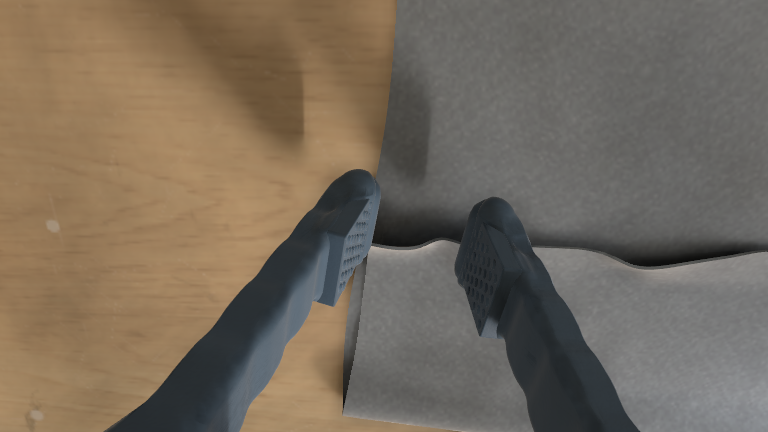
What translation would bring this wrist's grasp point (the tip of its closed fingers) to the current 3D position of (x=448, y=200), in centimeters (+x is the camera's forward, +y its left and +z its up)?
(1.9, -1.3, 1.0)

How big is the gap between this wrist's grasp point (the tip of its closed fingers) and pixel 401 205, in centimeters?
2.3

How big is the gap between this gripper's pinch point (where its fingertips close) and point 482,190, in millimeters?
34

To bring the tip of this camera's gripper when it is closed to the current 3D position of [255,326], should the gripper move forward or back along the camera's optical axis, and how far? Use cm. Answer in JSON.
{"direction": "back", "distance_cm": 7.4}

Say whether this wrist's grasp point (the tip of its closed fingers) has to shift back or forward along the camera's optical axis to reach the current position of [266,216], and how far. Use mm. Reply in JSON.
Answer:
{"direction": "forward", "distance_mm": 28}

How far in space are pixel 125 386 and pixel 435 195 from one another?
17.8cm

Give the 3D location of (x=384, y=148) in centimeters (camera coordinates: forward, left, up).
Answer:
(18.9, 0.0, 2.6)

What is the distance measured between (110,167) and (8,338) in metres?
0.109

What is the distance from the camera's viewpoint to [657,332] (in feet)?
0.685

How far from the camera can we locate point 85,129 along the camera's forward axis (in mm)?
197

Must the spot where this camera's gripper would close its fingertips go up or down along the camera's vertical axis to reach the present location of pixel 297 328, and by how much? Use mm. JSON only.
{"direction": "down", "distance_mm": 25}

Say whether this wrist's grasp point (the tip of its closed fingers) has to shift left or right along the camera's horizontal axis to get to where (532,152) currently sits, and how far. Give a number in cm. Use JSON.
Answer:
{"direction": "right", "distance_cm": 4.3}

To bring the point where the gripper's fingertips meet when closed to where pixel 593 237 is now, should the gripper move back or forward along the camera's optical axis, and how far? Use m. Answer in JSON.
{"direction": "forward", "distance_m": 0.020}

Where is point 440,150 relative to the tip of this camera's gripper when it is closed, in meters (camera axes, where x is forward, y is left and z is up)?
(0.012, -0.009, 0.028)

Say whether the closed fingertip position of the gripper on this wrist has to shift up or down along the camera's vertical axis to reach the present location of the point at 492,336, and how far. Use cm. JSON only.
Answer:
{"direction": "down", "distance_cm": 3.2}

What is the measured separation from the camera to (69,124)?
0.196m

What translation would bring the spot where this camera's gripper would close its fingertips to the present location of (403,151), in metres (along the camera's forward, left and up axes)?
(0.013, 0.005, 0.028)

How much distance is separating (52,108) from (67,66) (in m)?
0.019

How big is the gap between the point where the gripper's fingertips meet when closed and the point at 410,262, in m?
0.032

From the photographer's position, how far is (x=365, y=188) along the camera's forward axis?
0.524 feet
